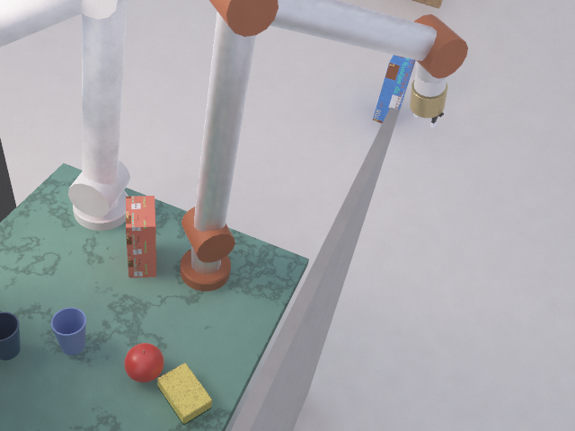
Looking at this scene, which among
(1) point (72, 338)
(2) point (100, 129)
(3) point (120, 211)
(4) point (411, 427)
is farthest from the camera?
(4) point (411, 427)

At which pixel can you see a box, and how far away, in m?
(141,236), 1.388 m

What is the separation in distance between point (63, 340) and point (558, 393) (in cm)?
168.1

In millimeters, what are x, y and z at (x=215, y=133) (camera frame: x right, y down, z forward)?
(-136, -155, 1191)

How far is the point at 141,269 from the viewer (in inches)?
57.82

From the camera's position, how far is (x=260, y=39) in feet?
11.524

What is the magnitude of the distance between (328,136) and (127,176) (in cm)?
156.1

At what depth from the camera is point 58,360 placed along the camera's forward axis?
4.306ft

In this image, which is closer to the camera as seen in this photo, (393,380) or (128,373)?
(128,373)

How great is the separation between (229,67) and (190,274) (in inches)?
22.11

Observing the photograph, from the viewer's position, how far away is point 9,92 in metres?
2.891

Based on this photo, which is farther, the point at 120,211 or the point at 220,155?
the point at 120,211

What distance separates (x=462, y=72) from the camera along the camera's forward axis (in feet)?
11.714

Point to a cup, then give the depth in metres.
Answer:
(70,325), 1.329 metres

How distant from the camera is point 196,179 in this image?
2659mm

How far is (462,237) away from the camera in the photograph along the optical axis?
103.71 inches

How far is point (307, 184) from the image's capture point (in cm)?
273.1

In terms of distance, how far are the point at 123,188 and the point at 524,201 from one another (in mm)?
1957

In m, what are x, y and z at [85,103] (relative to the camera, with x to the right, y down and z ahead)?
(-0.427, -0.237, 1.336)
